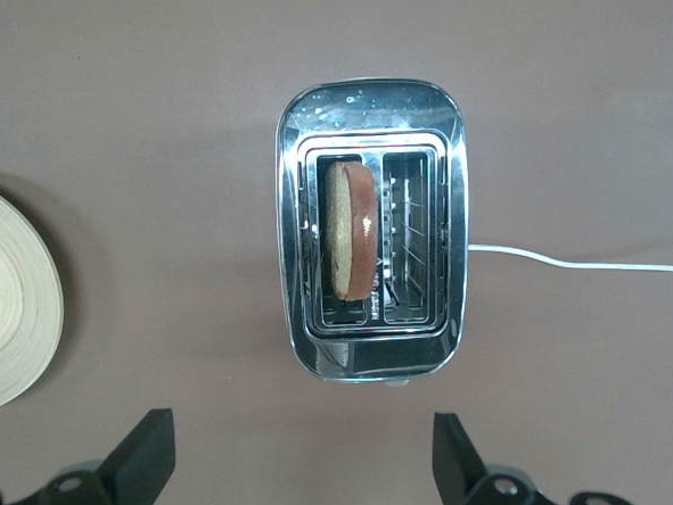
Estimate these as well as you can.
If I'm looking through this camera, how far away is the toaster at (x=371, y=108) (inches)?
13.4 in
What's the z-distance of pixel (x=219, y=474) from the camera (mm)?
586 mm
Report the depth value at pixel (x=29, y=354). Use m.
0.535 m
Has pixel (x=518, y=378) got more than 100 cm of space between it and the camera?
no
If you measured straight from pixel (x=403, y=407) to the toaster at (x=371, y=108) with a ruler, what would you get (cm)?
39.8 cm
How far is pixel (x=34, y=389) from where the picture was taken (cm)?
56.6 cm
